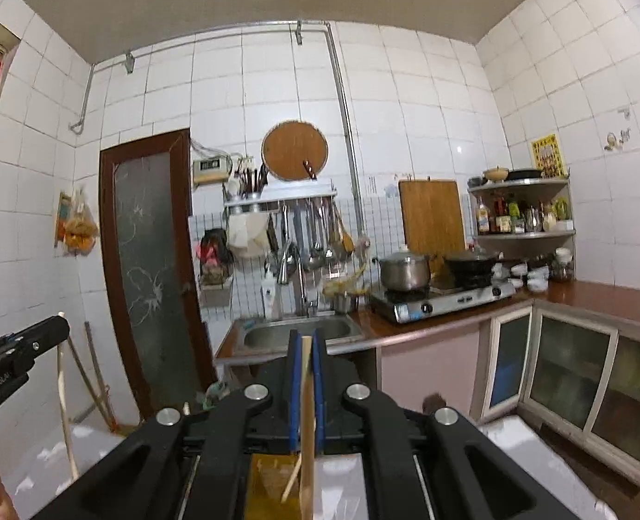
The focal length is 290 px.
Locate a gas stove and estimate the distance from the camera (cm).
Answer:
(443,298), 115.0 cm

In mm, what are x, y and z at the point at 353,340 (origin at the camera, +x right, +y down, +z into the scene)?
(127, 304, 1050)

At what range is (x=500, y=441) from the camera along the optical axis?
36.7 centimetres

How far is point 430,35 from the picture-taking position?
1.646 metres

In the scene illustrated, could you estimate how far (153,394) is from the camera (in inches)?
59.16

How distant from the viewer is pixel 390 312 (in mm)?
1175

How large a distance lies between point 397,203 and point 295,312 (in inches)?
33.87

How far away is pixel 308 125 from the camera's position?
151.4cm

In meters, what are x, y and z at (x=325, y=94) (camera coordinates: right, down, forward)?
(0.047, -1.016, 1.543)

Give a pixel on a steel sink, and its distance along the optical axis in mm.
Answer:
(271, 336), 1198 mm

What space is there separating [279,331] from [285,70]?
5.025ft

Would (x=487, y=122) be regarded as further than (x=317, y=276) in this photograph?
Yes

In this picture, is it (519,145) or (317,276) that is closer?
(317,276)

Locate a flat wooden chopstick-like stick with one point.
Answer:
(306, 444)

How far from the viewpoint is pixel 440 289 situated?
1.288 m

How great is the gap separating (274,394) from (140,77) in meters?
2.159

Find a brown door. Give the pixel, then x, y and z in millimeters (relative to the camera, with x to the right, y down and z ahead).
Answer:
(151,259), at (-977, -4, 1458)

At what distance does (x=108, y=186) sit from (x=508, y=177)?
2491 millimetres

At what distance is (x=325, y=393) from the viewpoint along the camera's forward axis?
0.257ft

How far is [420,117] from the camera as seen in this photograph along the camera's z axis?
5.382ft

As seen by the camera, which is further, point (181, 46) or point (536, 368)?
point (181, 46)
